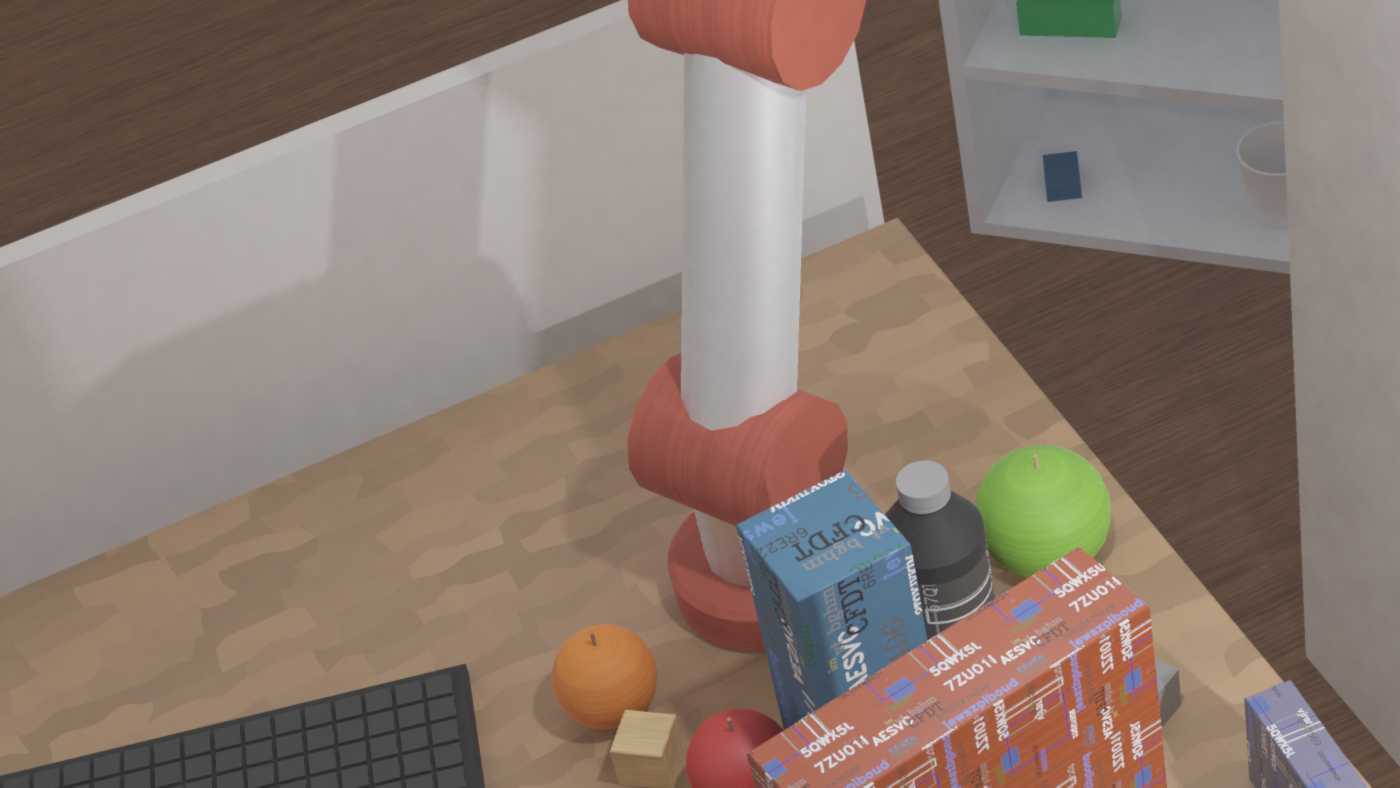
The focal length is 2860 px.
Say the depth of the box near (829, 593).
1.52 m
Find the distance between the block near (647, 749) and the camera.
1.67 m
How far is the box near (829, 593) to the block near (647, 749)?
0.21 m
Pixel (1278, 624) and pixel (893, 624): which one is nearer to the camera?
Pixel (893, 624)
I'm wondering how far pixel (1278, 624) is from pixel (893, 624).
1.11 m
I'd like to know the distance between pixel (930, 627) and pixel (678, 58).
0.47 m
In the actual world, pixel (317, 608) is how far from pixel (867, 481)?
0.36 m
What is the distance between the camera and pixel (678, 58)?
1.94 m
